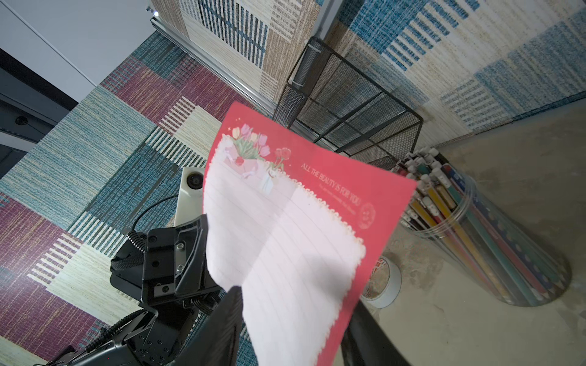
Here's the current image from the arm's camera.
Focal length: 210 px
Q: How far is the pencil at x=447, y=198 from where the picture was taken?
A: Approximately 19.3 cm.
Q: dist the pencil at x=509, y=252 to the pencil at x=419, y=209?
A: Approximately 10.2 cm.
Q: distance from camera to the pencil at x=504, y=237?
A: Approximately 20.3 cm.
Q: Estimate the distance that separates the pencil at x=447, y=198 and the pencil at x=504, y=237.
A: Approximately 7.4 cm.
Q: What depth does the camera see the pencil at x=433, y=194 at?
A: Approximately 19.1 cm.
